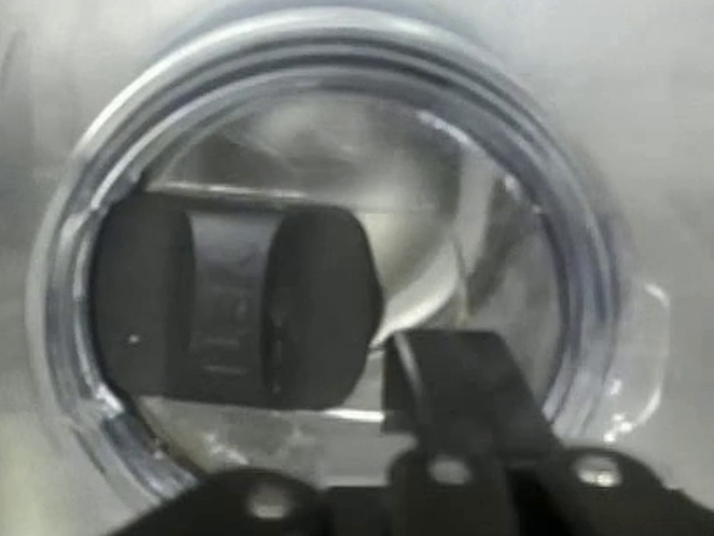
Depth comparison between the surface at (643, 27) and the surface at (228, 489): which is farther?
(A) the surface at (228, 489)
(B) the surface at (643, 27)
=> (B) the surface at (643, 27)
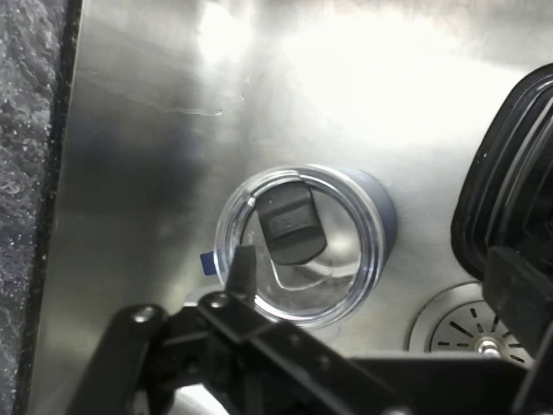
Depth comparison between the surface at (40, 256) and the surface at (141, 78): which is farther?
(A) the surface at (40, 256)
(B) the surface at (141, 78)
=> (B) the surface at (141, 78)
